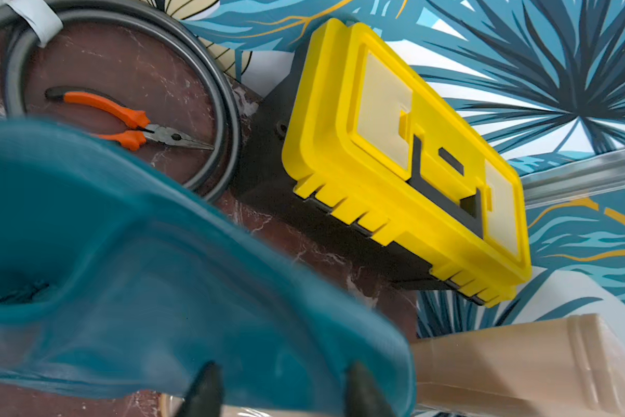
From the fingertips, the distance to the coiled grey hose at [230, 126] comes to thirty-six centimetres.
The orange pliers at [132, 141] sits thirty centimetres from the gripper's fingertips.
